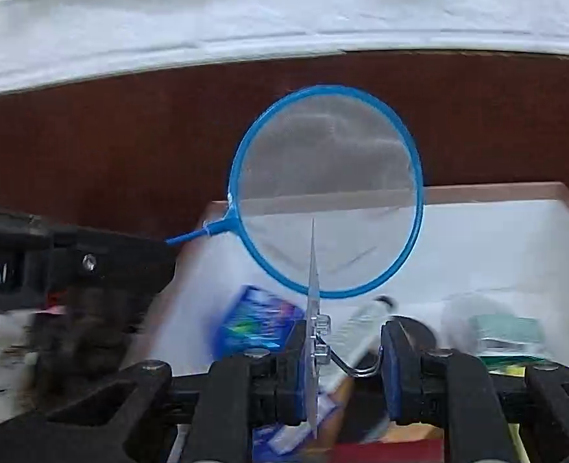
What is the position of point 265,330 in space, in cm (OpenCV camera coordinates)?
(-1.5, 7.3, 35.4)

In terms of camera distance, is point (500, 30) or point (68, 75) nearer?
point (500, 30)

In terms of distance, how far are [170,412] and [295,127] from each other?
0.140m

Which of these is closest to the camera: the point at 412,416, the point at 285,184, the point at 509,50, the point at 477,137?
the point at 412,416

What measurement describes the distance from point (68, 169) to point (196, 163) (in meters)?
0.143

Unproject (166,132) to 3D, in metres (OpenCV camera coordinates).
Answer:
(-0.105, -0.086, 0.413)

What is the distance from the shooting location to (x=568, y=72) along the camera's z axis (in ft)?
1.073

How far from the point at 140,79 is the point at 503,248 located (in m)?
0.352

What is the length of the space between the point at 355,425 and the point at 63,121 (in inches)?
14.59

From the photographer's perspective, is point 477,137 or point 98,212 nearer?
point 477,137

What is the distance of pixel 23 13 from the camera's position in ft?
1.326

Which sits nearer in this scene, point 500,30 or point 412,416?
point 412,416

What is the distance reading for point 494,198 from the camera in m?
0.375

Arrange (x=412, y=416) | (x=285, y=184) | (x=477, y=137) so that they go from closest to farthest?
(x=412, y=416), (x=285, y=184), (x=477, y=137)

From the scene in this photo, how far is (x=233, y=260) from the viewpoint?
0.425 metres

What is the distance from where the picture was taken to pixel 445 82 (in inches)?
13.90

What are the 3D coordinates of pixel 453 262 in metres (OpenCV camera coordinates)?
(0.149, 0.028, 0.410)

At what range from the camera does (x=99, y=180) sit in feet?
1.469

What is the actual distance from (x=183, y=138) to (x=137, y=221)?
10.1 cm

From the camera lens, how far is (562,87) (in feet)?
1.094

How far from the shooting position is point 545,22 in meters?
0.346

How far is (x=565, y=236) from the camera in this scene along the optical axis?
0.349m

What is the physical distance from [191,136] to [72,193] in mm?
150
